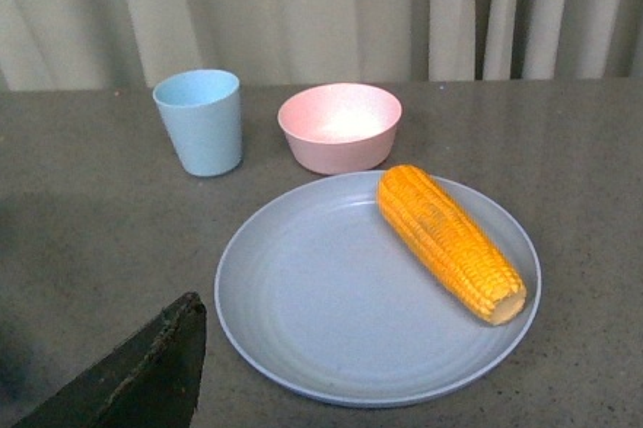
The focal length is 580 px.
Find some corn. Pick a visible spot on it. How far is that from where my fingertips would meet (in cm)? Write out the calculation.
Where the fingertips would meet: pixel (440, 305), depth ~ 10.0 cm
Corn: pixel (451, 242), depth ~ 40.5 cm
Forward = object depth - fingertip depth = 40.5 - 10.0 = 30.5 cm
Right of the fingertips ~ 3.1 cm
Down from the fingertips ~ 2.4 cm
Total distance = sqrt(forward**2 + right**2 + down**2) = sqrt(30.5**2 + 3.1**2 + 2.4**2) = 30.8 cm
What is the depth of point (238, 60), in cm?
74.7
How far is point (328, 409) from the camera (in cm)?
34.7
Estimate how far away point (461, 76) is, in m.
0.734
